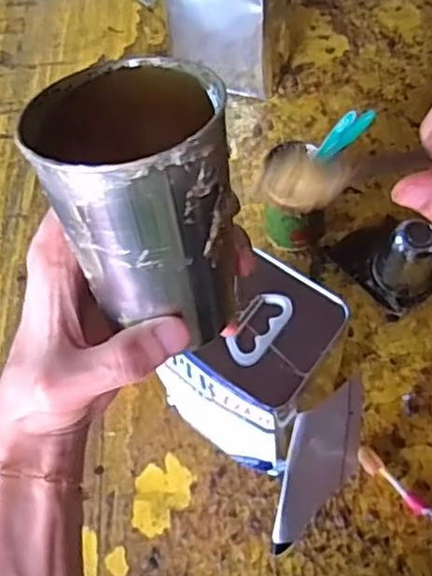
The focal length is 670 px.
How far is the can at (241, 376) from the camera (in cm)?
62.2
